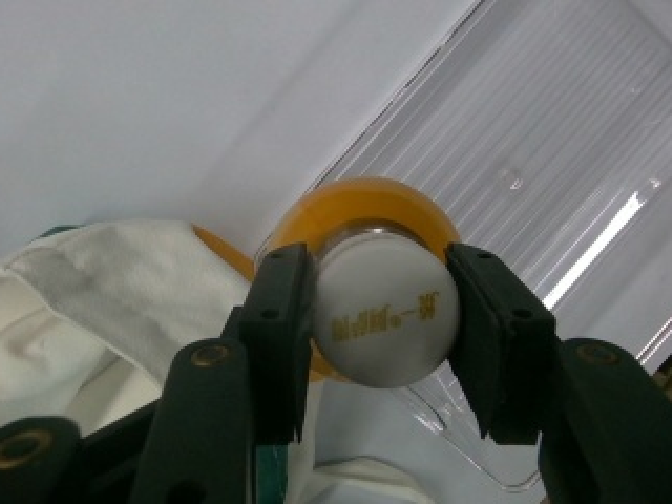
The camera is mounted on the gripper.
Prompt: checking depth order, the spot at x=139, y=187 or the spot at x=194, y=269 nearer the camera?
Response: Between the spot at x=139, y=187 and the spot at x=194, y=269, the lens is nearest to the spot at x=194, y=269.

Prompt: How distant is the spot at x=330, y=152 from the spot at x=408, y=322?
Response: Measured point to point, the spot at x=408, y=322 and the spot at x=330, y=152 are 18.4 cm apart.

Prompt: The spot at x=244, y=208 — depth?
Response: The scene depth at the spot at x=244, y=208 is 25.7 cm.

Prompt: Could you figure out which of the spot at x=408, y=322 and the spot at x=330, y=152 is farther away?
Response: Of the spot at x=408, y=322 and the spot at x=330, y=152, the one farther from the camera is the spot at x=330, y=152.

Prompt: Tell me if the spot at x=95, y=51 is beyond 40 cm from the camera. True or false?
Response: false

Prompt: If I drew a straight line from the spot at x=95, y=51 to the spot at x=666, y=232, how long would it be?
Response: The actual distance between the spot at x=95, y=51 and the spot at x=666, y=232 is close to 34.5 cm.

